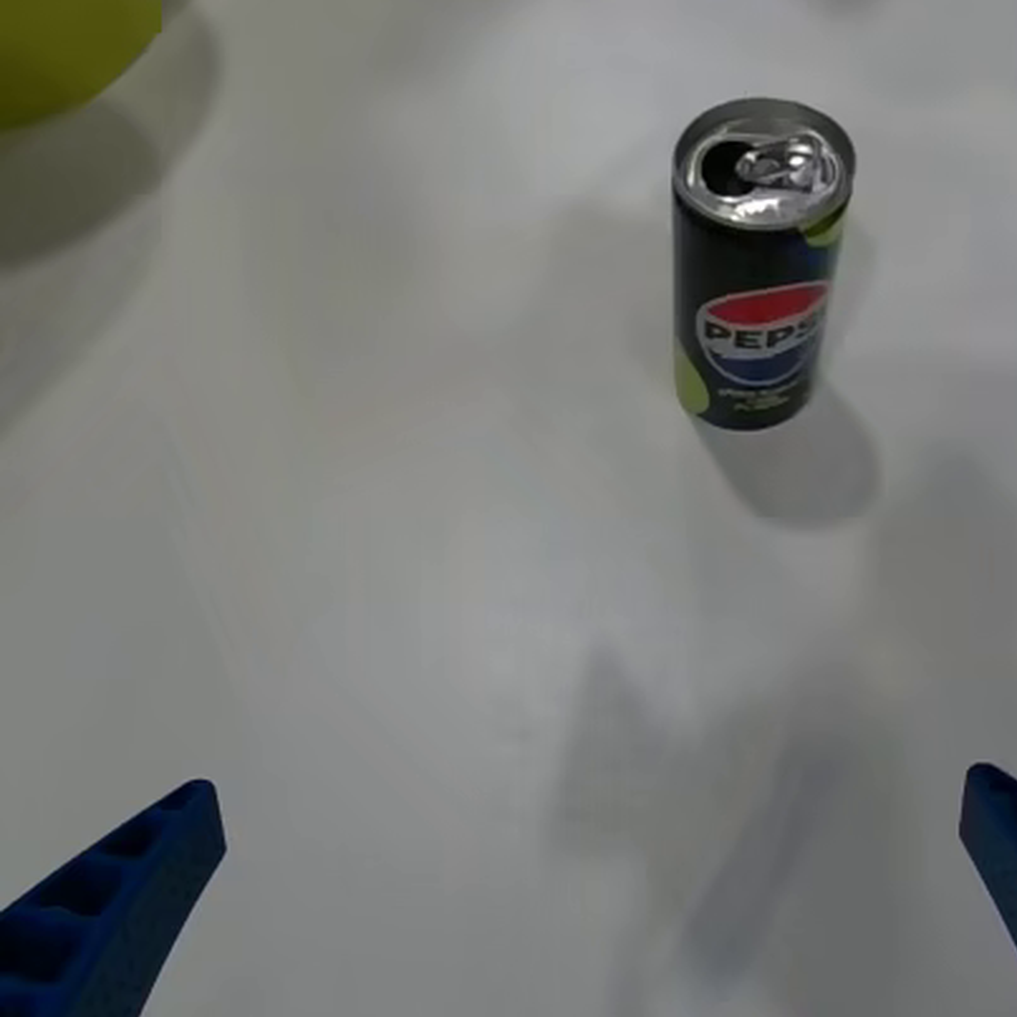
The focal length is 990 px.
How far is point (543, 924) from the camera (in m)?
0.284
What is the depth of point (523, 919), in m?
0.285
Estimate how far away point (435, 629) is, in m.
0.332
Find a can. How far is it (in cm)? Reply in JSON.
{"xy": [758, 210], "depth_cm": 27.5}
